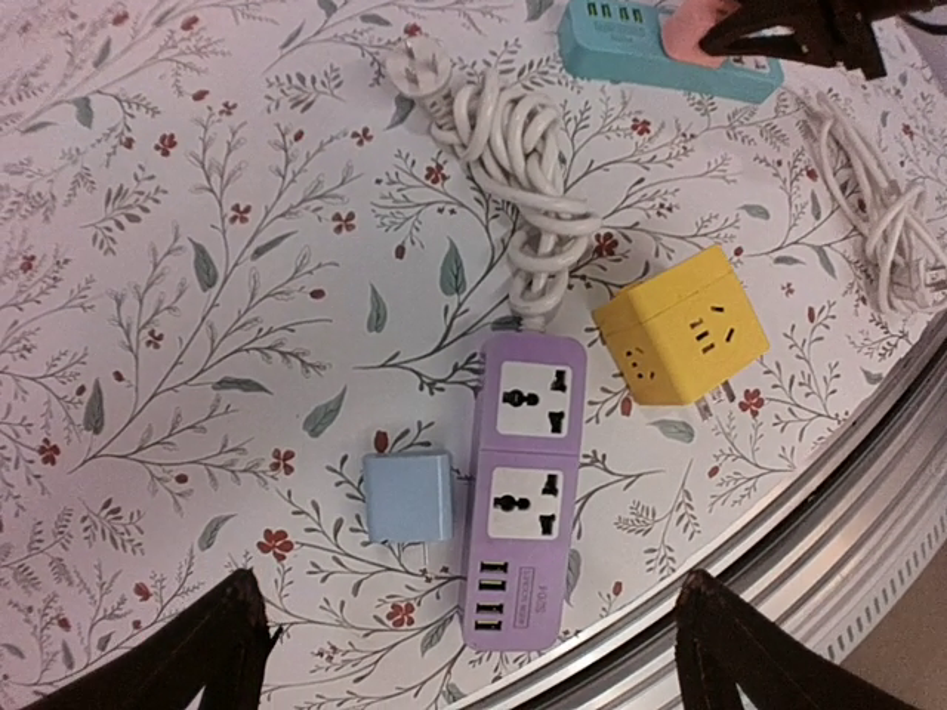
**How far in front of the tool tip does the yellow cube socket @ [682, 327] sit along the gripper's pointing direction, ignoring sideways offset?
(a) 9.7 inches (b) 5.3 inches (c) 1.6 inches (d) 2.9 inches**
b

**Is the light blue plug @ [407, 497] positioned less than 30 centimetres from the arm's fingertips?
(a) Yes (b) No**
a

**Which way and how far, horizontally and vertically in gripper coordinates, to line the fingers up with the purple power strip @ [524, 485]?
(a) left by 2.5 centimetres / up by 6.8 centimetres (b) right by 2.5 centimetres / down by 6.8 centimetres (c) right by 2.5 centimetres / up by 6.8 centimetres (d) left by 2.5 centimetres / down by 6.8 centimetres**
b

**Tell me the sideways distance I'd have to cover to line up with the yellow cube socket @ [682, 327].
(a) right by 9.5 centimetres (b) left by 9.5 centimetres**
a

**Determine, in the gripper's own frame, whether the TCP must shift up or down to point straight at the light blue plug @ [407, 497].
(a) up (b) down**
b

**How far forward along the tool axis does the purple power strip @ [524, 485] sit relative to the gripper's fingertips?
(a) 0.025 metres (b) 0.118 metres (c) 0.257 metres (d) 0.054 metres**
b

